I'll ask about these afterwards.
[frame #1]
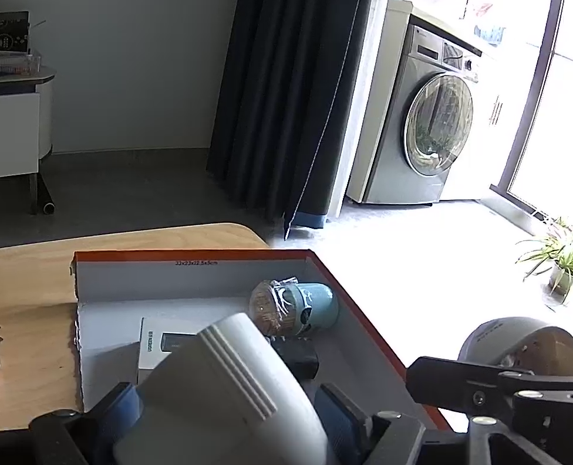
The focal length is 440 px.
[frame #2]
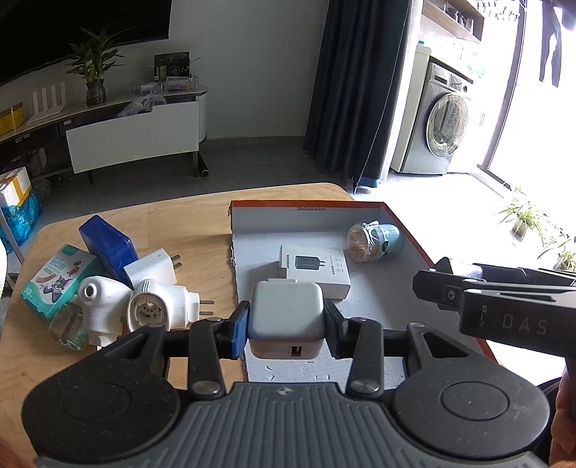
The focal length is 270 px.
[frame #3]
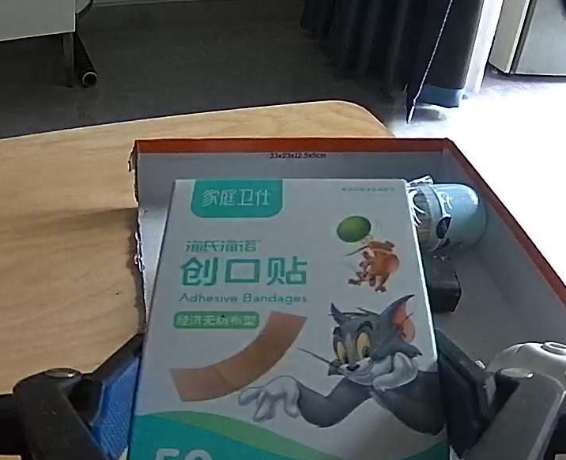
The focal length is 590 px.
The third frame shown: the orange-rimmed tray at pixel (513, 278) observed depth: 352 mm
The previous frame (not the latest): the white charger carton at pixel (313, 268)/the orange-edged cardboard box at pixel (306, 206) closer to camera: The white charger carton
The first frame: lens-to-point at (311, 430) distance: 105 mm
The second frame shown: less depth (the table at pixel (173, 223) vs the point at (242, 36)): The table at pixel (173, 223)
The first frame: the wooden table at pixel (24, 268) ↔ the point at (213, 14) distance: 1467 mm
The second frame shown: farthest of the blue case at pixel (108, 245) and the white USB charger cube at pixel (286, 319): The blue case
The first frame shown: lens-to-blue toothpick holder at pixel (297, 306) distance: 360 mm
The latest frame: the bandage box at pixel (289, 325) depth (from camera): 134 mm
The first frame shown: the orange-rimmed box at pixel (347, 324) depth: 375 mm
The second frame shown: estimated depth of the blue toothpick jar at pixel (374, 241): 321 mm
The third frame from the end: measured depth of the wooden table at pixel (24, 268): 382 mm
